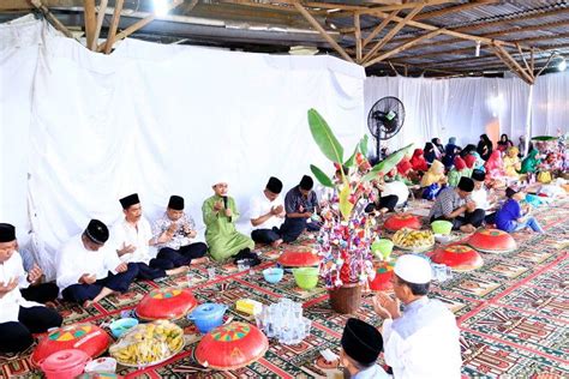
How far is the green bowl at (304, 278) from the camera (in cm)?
414.5
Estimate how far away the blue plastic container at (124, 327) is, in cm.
340.6
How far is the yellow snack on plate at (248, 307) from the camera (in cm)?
375.2
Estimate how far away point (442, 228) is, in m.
5.820
